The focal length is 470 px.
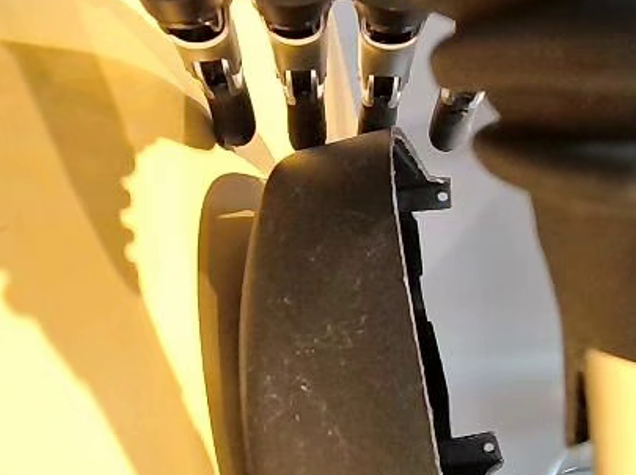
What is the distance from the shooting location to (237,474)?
0.130 meters

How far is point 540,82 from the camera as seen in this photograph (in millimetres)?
53

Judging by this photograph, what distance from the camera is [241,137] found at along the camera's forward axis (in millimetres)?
159

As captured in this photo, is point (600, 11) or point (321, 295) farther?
point (321, 295)

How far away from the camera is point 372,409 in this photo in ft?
0.343

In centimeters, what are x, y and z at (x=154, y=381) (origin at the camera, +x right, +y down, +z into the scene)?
(-3.6, 3.2, 11.1)

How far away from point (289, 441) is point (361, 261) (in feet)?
0.146

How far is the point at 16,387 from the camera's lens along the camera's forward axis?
80 millimetres

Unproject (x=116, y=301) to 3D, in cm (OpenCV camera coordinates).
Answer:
(-4.2, 1.3, 10.4)

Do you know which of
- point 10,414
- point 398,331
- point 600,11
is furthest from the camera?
point 398,331

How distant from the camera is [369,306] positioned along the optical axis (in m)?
0.108

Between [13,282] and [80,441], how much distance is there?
3.0 centimetres

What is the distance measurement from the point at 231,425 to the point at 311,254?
54 mm

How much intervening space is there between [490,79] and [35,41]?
87 millimetres

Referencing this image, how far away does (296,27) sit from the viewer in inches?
4.82

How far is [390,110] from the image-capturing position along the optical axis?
0.549 ft

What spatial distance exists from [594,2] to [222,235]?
11.8 centimetres

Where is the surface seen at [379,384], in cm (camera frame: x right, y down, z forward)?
(1.4, 3.2, 10.5)

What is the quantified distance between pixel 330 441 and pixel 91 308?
0.058m

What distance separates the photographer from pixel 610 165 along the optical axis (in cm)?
5.0

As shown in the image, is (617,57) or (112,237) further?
(112,237)

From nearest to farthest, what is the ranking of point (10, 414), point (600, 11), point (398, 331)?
point (600, 11) < point (10, 414) < point (398, 331)

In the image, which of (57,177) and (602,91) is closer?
(602,91)
